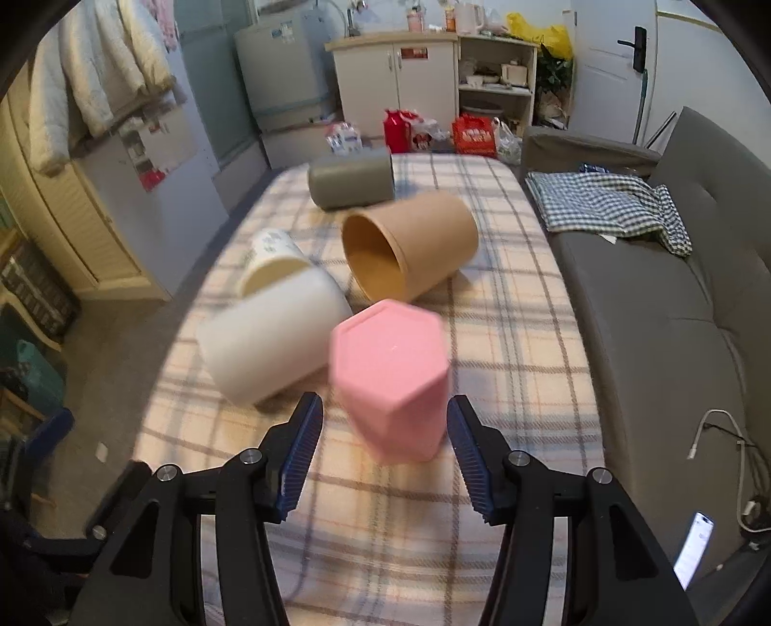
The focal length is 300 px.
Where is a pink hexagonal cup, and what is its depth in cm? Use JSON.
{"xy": [389, 366], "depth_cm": 11.6}
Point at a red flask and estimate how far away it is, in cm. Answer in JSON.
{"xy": [394, 124], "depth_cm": 128.1}
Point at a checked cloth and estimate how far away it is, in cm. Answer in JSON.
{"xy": [376, 544], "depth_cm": 14.9}
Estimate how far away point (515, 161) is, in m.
1.47
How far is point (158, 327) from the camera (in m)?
0.99
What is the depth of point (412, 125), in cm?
132.0
